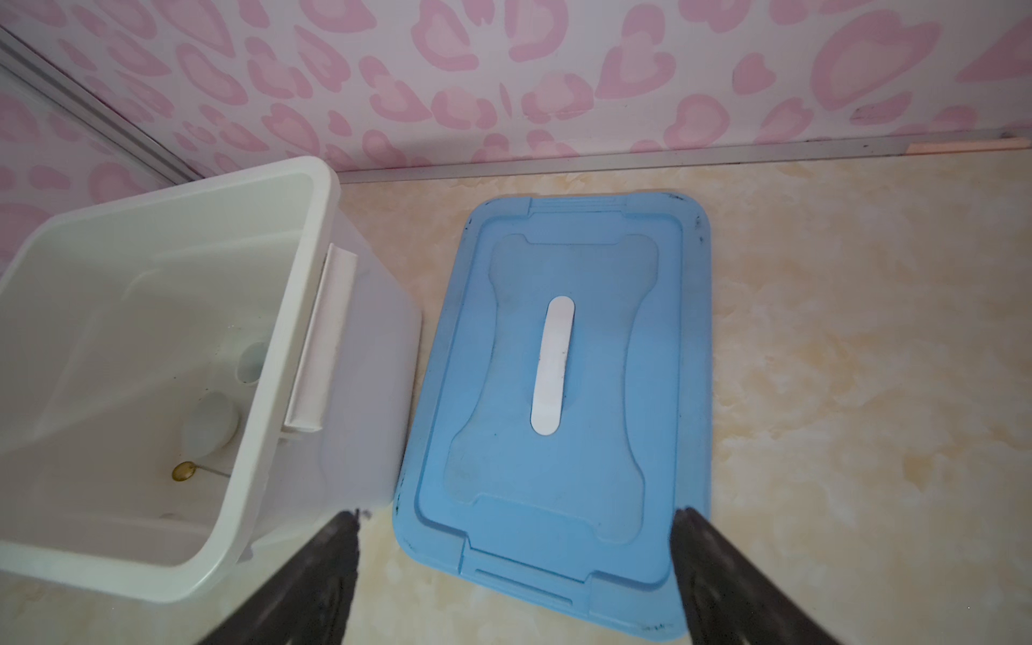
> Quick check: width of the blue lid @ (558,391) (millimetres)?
roughly 239 millimetres
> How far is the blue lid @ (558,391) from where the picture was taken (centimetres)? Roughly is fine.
30 centimetres from the camera.
